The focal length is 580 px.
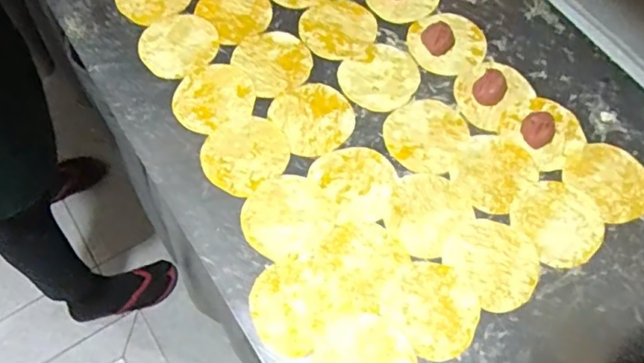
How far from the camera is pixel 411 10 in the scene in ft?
2.119

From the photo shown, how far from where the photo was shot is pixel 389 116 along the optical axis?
585 millimetres

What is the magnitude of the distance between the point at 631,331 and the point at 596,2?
1.273ft

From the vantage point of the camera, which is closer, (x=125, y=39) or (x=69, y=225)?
(x=125, y=39)

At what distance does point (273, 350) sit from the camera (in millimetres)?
473

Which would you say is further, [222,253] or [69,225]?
[69,225]

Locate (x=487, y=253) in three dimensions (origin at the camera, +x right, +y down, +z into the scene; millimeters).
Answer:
(150, 65, 523)

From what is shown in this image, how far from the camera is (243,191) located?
0.543 meters

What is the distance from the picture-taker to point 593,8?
673mm

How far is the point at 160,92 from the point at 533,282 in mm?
402

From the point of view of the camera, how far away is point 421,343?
0.482 m

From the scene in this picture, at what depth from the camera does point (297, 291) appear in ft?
1.639

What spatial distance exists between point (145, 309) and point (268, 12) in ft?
2.865

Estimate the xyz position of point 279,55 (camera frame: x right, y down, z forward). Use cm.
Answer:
(-4.6, -13.5, 61.6)

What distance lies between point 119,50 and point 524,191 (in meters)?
0.440

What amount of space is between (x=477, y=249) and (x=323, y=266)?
14.1 centimetres

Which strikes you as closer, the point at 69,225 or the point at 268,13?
the point at 268,13

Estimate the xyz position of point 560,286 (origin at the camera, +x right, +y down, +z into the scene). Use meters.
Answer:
(0.210, 0.092, 0.510)

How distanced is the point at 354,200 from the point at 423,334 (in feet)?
0.445

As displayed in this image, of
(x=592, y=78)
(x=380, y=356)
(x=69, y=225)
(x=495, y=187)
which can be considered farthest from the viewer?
(x=69, y=225)

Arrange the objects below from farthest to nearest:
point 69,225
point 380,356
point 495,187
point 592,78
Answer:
1. point 69,225
2. point 592,78
3. point 495,187
4. point 380,356

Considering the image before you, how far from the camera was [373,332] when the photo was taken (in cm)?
48.6

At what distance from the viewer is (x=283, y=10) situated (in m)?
0.640
